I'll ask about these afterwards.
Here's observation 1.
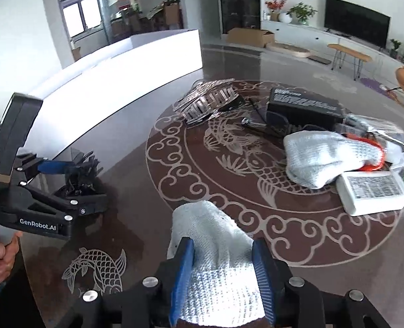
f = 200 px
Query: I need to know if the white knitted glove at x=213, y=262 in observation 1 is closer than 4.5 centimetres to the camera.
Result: nope
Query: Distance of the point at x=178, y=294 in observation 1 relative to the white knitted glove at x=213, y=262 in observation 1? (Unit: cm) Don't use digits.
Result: four centimetres
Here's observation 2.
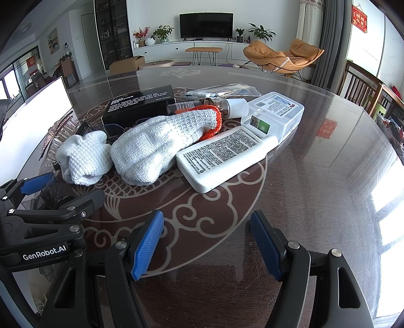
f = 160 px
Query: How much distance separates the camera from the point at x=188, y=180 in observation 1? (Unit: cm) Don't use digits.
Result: twenty-one centimetres
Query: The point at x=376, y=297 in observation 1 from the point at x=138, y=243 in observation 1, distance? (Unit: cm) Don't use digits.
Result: twenty-one centimetres
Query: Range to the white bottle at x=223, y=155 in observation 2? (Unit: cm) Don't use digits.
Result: seventeen centimetres
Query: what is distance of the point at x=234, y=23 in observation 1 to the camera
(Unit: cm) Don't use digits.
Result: two hundred eighty-three centimetres
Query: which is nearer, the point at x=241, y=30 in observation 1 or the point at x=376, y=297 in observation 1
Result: the point at x=376, y=297 in observation 1
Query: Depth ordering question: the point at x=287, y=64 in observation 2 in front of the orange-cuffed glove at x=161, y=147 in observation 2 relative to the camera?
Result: nope
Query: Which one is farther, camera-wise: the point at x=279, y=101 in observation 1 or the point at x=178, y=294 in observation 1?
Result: the point at x=279, y=101 in observation 1
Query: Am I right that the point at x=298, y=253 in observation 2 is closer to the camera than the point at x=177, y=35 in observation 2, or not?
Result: yep
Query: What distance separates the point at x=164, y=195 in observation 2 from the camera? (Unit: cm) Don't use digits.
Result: sixteen centimetres
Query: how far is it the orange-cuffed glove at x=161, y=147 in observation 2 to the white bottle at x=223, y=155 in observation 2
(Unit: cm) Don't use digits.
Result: six centimetres
